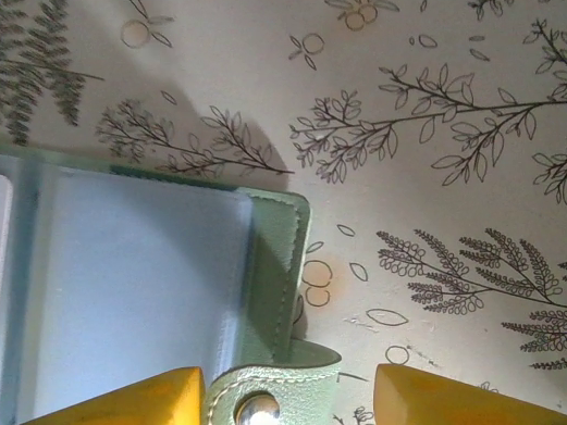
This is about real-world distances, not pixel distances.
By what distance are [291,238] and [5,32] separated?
107mm

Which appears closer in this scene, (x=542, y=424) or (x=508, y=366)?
(x=542, y=424)

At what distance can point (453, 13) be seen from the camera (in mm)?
114

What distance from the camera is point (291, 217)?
0.384 ft

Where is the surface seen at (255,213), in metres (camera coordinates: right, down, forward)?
(-0.008, 0.000, 0.115)

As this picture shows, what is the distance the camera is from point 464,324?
0.115m

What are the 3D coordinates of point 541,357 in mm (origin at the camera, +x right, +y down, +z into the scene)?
(70, 39, 113)

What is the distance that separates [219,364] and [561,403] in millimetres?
94

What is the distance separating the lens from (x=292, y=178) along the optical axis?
0.120 m

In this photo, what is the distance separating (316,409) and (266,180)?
0.062 m

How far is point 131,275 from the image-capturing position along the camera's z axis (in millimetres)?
115

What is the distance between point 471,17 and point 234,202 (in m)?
0.080

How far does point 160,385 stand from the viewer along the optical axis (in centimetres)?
8.0

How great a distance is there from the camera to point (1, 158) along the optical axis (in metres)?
0.121

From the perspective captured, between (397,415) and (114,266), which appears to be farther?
(114,266)

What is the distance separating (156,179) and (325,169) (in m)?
0.050

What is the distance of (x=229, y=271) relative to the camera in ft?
0.375

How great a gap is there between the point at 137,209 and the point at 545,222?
10.9cm

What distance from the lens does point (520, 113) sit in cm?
11.3

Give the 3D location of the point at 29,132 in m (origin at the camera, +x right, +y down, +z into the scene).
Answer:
(-0.078, -0.025, 0.130)
